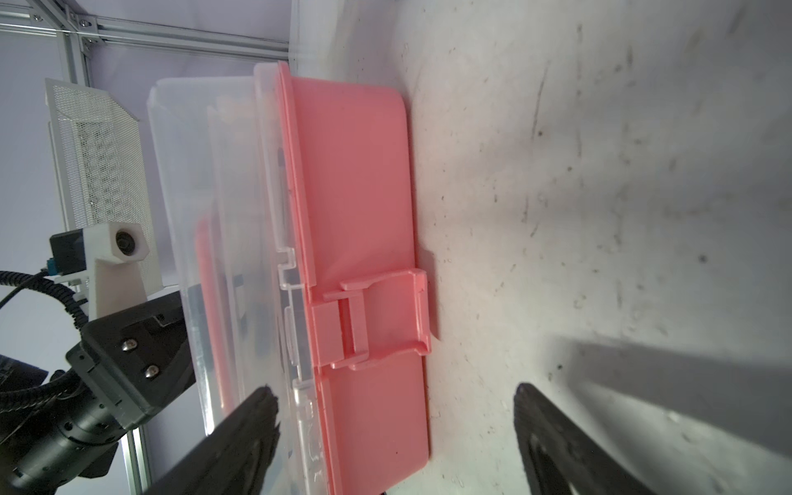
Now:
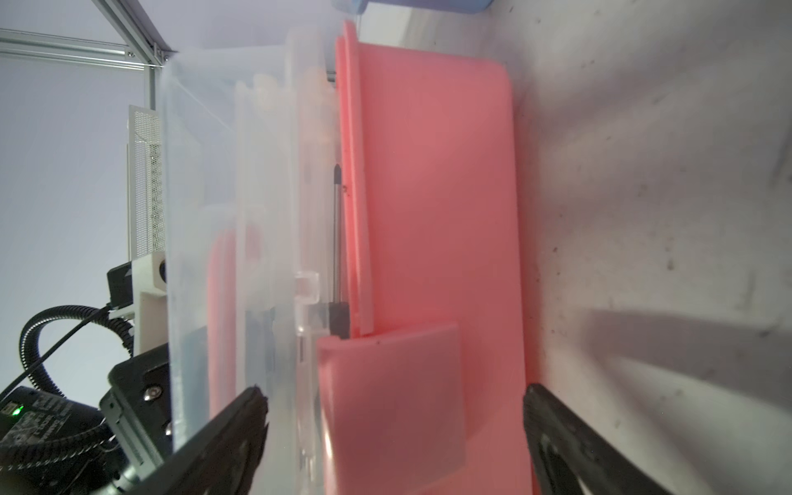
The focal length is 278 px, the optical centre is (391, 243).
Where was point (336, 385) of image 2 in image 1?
moved
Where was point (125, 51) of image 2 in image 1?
[30, 14]
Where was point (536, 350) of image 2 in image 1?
[435, 277]
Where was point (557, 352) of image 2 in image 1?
[446, 276]
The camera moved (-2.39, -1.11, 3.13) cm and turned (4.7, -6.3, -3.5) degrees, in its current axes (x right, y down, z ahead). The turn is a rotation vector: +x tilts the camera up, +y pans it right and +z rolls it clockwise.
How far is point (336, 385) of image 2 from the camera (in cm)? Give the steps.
Same point in image 1: it moved, so can't triangulate
Depth by eye ≈ 8.5 cm
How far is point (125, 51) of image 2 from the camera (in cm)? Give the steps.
Same point in image 1: (30, 14)
Lens distortion: small, but non-square pixels can throw off triangulation
Depth by eye ≈ 56.0 cm
